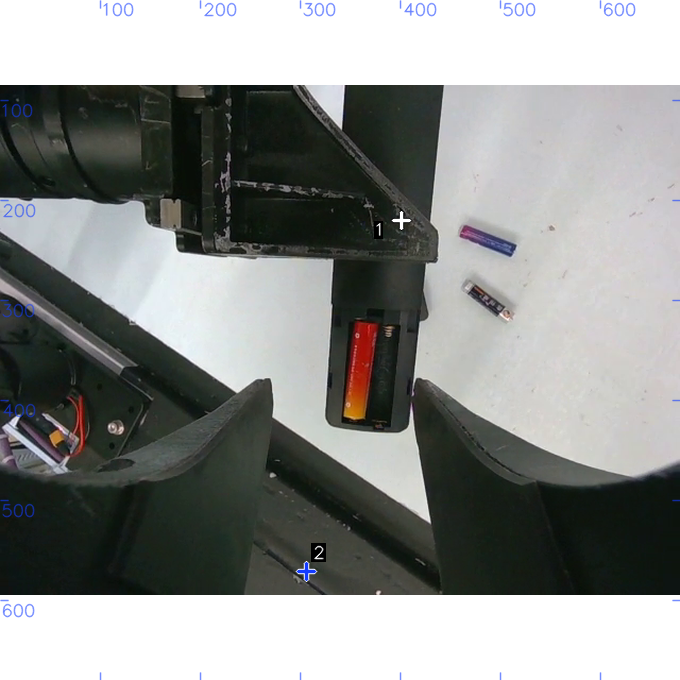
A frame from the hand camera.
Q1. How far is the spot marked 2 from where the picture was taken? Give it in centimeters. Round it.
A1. The spot marked 2 sits about 35 centimetres away.

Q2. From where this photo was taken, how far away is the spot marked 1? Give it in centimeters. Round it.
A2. Roughly 16 centimetres.

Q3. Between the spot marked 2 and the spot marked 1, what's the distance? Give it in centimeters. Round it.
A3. ~31 centimetres

